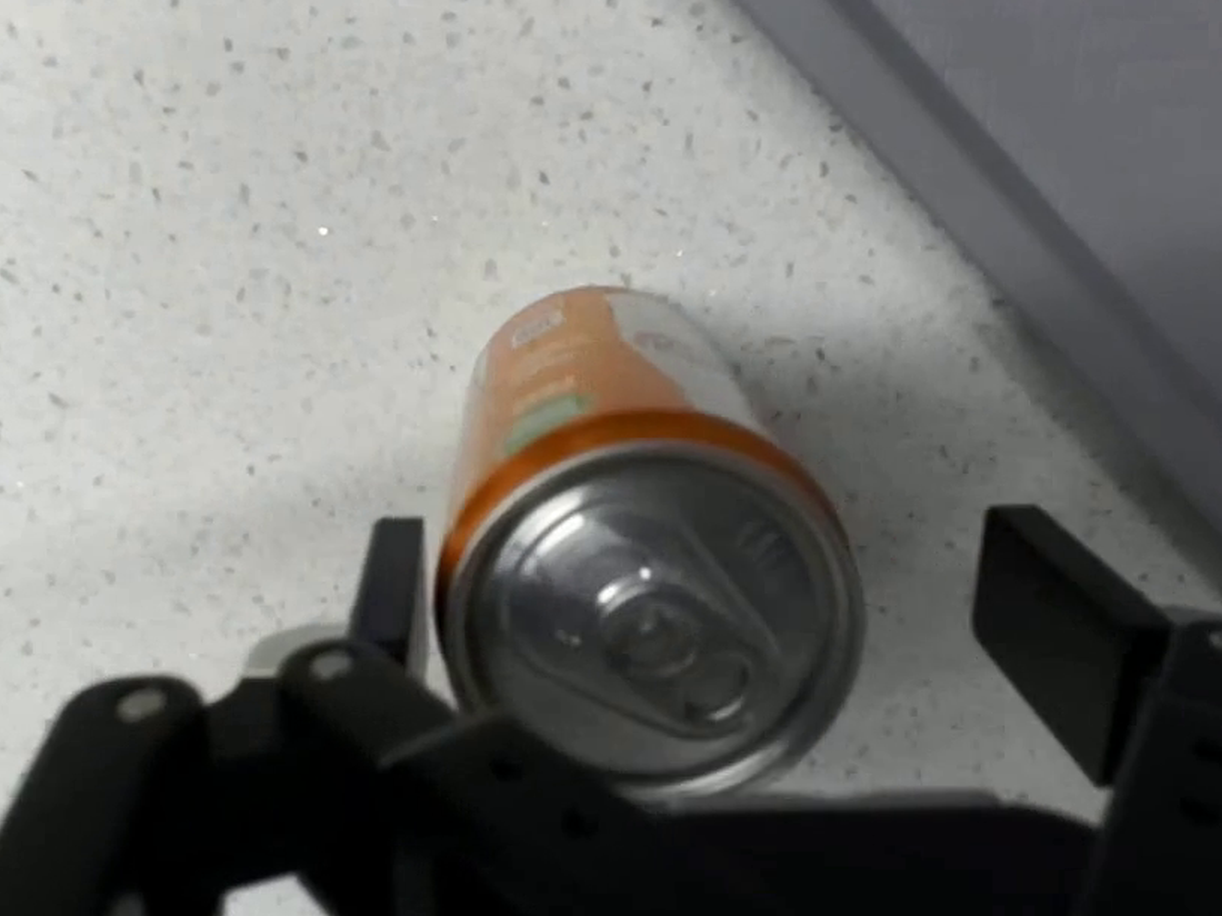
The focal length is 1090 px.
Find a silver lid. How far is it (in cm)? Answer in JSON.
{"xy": [651, 624], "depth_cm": 13.7}
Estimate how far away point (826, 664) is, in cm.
14.1
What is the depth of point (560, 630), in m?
0.140
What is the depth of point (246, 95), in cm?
21.9
